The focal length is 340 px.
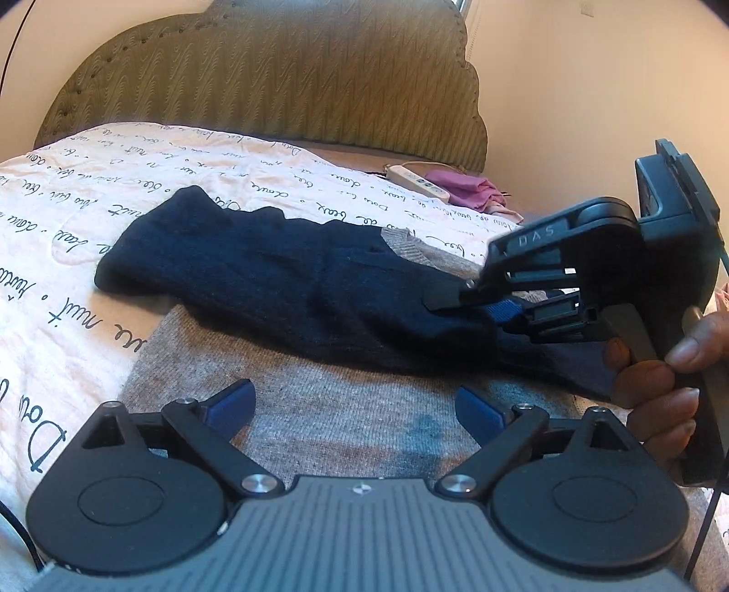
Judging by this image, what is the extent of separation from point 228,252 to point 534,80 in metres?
2.225

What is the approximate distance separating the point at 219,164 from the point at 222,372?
35.0cm

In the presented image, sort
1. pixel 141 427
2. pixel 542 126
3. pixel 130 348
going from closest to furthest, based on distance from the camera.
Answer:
pixel 141 427 → pixel 130 348 → pixel 542 126

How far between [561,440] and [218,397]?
11.3 cm

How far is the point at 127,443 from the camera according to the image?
6.5 cm

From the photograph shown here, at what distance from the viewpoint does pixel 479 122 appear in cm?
157.1

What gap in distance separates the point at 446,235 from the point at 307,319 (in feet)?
0.921

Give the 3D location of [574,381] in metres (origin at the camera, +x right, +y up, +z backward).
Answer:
(0.162, -0.057, -0.213)

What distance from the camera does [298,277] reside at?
0.206m

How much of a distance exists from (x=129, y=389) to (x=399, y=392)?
0.129 meters

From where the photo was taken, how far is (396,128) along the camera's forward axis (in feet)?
3.925

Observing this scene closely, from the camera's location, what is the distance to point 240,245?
0.217 m

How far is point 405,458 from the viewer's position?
0.453ft

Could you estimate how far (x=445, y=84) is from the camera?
1223mm

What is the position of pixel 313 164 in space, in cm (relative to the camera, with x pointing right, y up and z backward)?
(-7.0, 22.0, -49.5)

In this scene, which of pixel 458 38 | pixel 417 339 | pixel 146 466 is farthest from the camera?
pixel 458 38

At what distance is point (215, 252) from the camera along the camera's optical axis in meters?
0.195

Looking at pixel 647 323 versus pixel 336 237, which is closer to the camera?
pixel 647 323

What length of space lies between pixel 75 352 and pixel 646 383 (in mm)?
295

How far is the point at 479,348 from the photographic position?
0.194m

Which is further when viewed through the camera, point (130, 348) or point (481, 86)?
point (481, 86)

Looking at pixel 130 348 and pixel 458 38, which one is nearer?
pixel 130 348

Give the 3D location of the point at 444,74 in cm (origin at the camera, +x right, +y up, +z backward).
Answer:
(36.8, 99.2, -118.2)
